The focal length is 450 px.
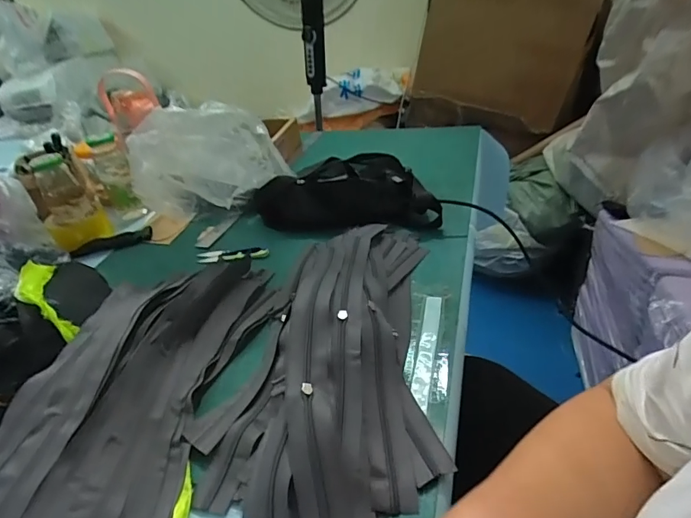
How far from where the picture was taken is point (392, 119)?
2.008 meters

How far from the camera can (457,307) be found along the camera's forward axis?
0.552 m

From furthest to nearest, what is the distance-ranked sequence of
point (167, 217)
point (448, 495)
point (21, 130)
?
point (21, 130) → point (167, 217) → point (448, 495)

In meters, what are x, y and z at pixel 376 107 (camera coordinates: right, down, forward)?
(0.131, -0.641, 1.882)

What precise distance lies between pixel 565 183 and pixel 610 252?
33.5 centimetres

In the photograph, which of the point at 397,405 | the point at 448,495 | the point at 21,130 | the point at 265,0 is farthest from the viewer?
the point at 21,130

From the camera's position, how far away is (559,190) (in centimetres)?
142.8

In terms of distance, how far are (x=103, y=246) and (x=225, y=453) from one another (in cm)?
52.7

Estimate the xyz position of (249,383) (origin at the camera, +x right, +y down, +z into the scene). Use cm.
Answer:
(-10.3, 13.5, 48.3)

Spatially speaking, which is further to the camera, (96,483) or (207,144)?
(207,144)

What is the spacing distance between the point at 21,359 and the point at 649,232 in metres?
1.264

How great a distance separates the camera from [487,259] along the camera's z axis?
5.120ft

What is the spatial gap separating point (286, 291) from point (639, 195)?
106.7 cm

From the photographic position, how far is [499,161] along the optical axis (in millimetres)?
1191

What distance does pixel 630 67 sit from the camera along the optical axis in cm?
115.8

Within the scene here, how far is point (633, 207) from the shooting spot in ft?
3.927

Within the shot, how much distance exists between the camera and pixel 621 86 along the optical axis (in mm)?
1137

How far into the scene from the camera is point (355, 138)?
110.9cm

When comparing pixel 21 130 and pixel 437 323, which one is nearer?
pixel 437 323

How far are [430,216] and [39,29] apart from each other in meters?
2.314

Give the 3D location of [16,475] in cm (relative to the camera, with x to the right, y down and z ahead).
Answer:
(-28.5, 18.7, 38.9)

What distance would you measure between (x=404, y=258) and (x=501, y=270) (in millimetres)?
1042

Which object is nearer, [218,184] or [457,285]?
[457,285]
